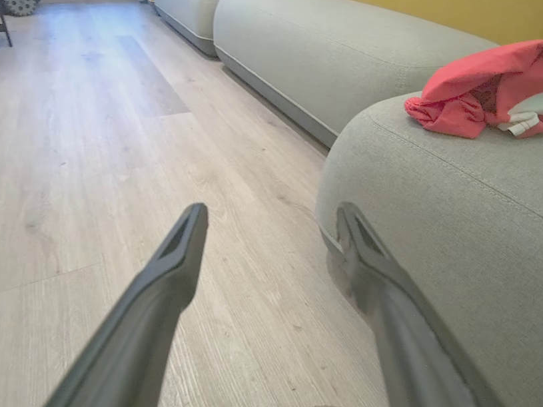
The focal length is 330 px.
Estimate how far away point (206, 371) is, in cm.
49.0
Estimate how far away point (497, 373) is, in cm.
34.7
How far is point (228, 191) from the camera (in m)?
0.850
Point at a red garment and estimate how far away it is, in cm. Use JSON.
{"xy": [488, 80], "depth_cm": 39.1}
